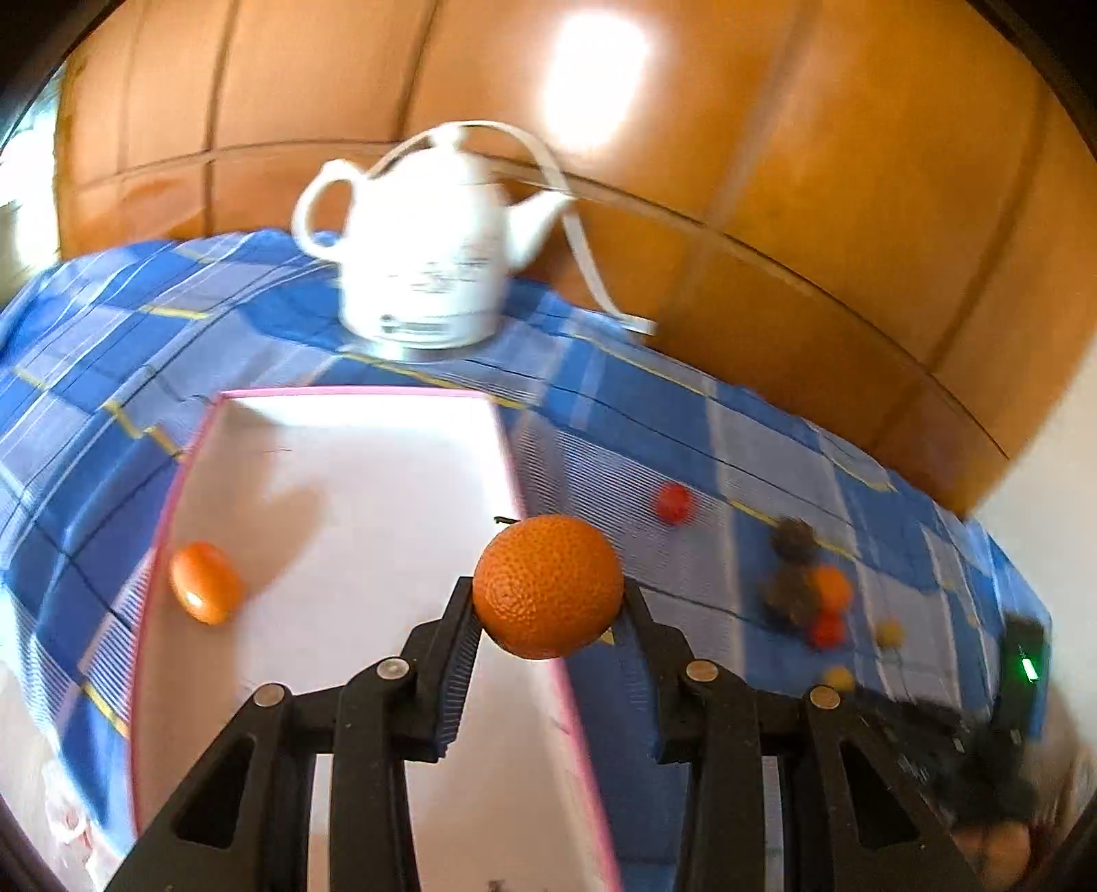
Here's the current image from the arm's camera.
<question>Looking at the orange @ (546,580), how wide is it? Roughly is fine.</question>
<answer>Around 4 centimeters, I'd say.</answer>
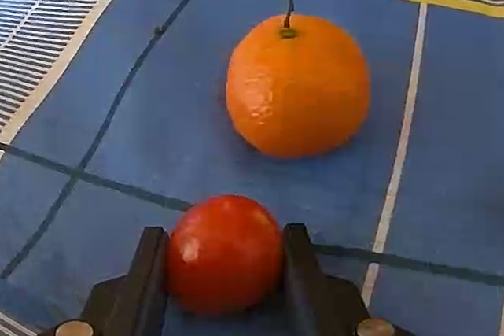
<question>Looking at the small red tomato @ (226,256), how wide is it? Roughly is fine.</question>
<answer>Around 3 centimeters, I'd say.</answer>
